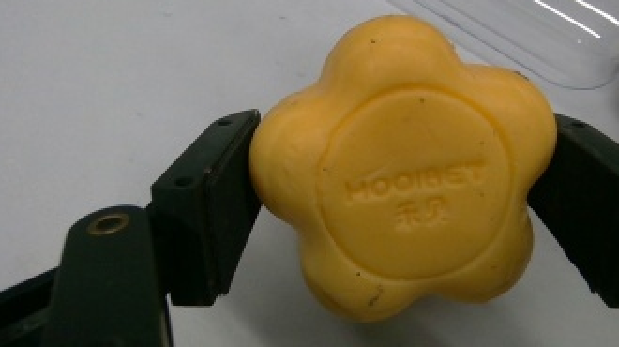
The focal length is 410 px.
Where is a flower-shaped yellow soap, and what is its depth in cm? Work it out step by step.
Location: (400, 154)
Opposite edges: (308, 283), (513, 73)
Apparent span = √((513 − 308)² + (283 − 73)²) = 293 px
Actual span ≈ 5.5 cm
Distance = focal length × actual span ÷ apparent span = 410 × 5.5 ÷ 293 = 7.7 cm
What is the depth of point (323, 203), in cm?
7.1
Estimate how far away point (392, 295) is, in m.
0.074
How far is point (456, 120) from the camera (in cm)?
7.0
